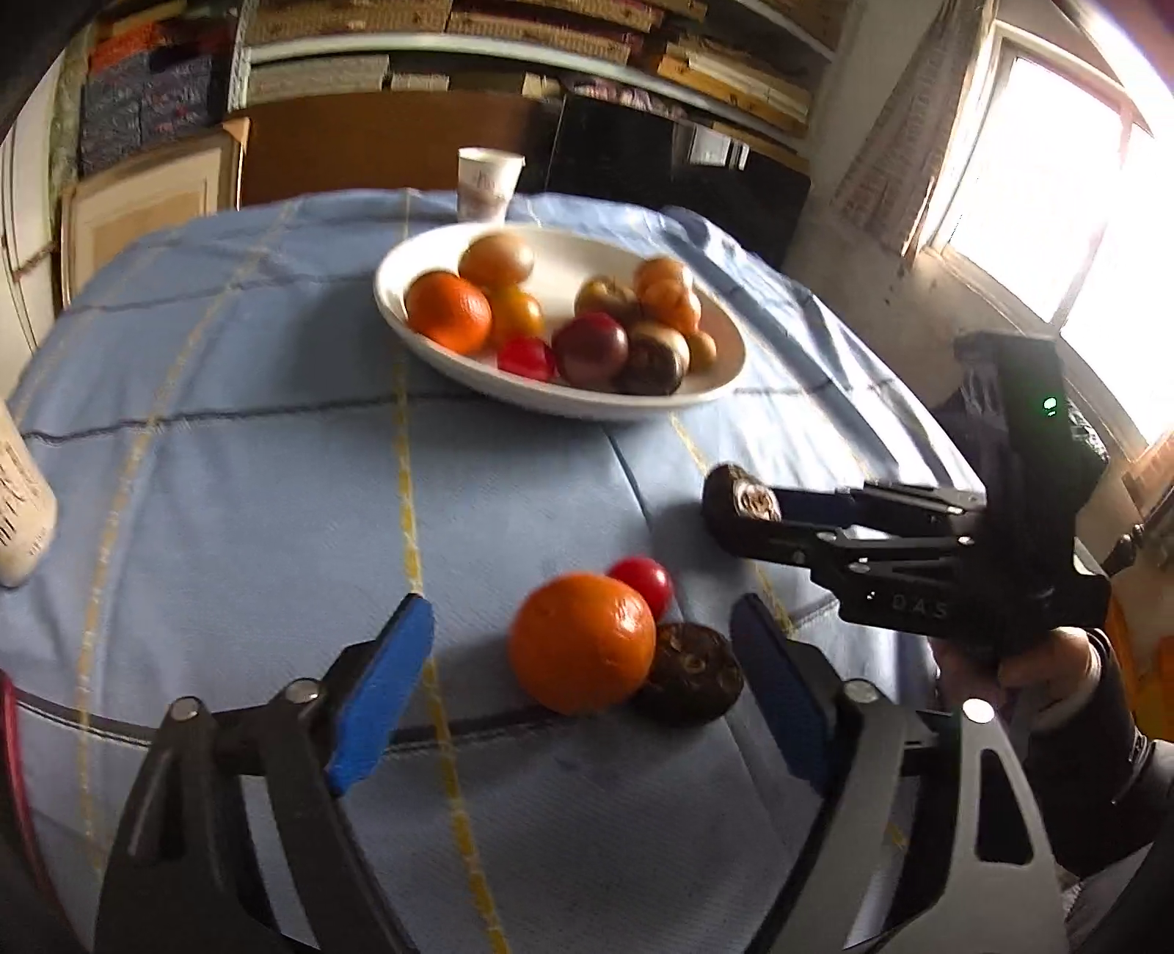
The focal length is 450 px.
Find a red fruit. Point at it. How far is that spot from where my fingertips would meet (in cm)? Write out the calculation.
Where the fingertips would meet: at (580, 601), depth ≈ 13.1 cm
Red fruit: at (642, 574), depth ≈ 16.4 cm
Forward = object depth - fingertip depth = 16.4 - 13.1 = 3.3 cm
Right of the fingertips ≈ 2.3 cm
Down from the fingertips ≈ -0.1 cm
Total distance = √(forward² + right² + down²) = √(3.3² + 2.3² + (-0.1)²) = 4.0 cm
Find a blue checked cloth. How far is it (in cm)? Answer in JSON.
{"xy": [226, 419], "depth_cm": 18.3}
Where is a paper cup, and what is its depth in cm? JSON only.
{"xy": [486, 173], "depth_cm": 37.8}
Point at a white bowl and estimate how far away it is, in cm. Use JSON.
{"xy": [569, 260], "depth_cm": 37.0}
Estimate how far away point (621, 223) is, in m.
0.553
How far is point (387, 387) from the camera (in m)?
0.227
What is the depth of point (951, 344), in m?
1.040
